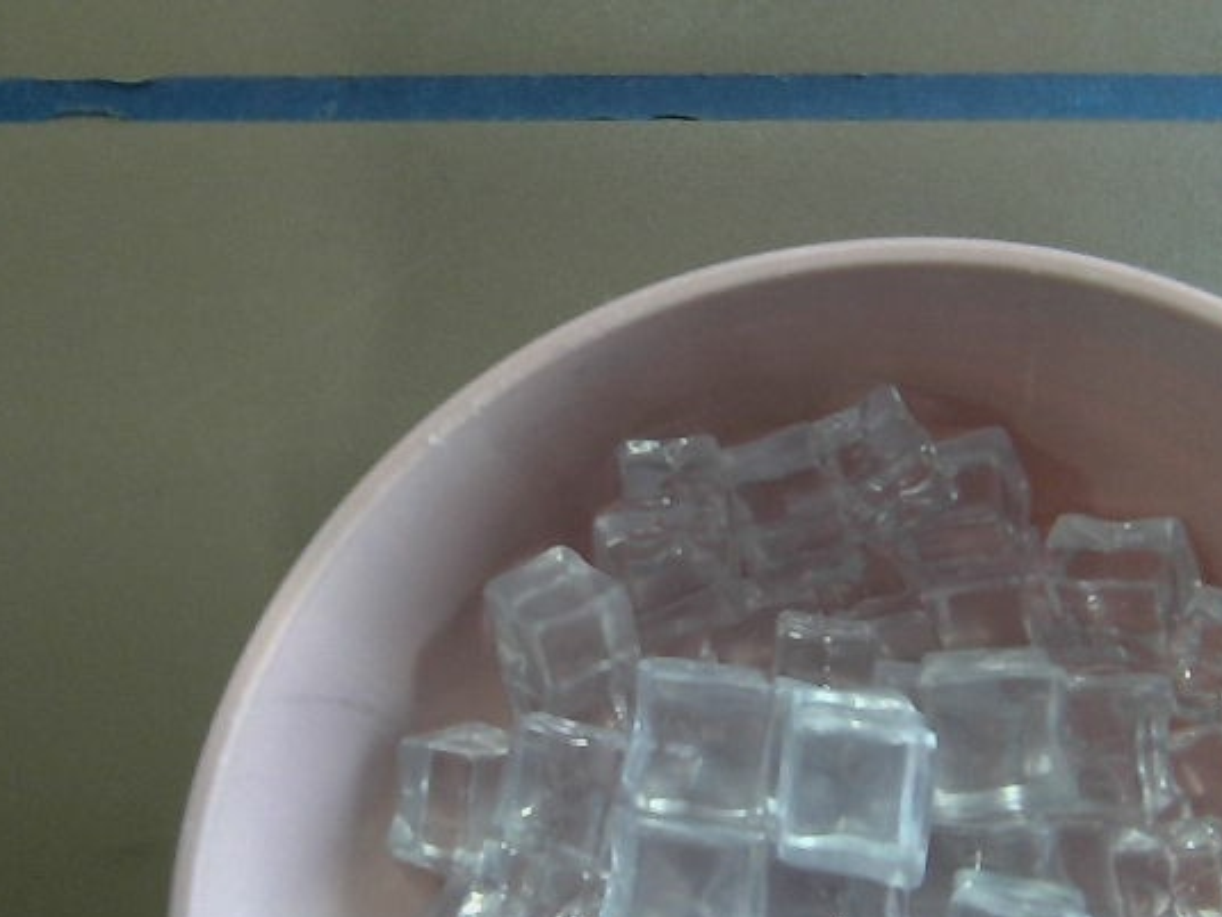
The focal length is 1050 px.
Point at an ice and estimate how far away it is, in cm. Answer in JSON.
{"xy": [853, 785], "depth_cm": 16.4}
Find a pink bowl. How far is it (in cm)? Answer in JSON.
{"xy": [1147, 398], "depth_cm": 16.0}
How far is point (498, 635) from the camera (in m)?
0.197
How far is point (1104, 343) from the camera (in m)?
0.150
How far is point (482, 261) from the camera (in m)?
0.237
